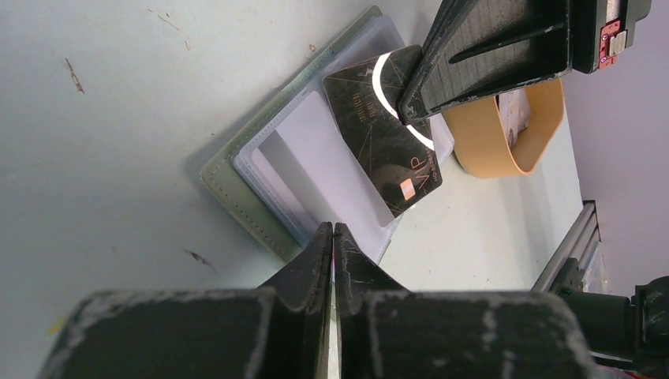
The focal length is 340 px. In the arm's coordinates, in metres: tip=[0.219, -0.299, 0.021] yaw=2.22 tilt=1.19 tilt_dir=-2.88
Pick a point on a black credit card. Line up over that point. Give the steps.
Black credit card: at (386, 142)
Spot straight below the gripper: (307, 232)
Error right in the picture ≈ 0.038 m
Error up in the picture ≈ 0.047 m
Picture right, in the arm's axes = (cos(yaw), sin(yaw)) = (cos(2.22), sin(2.22)) = (-0.605, 0.797)
Picture up, in the arm's axes = (-sin(yaw), cos(yaw)) = (-0.797, -0.605)
Move = error right * picture right + error up * picture up = 0.038 * (-0.605, 0.797) + 0.047 * (-0.797, -0.605) = (-0.060, 0.002) m
Target = tip + move = (0.219, -0.299) + (-0.060, 0.002) = (0.159, -0.297) m
Distance to move = sqrt((-0.060)^2 + 0.002^2) = 0.060 m
Lined up before moving (within 0.02 m)? 0.060 >= 0.02, so no
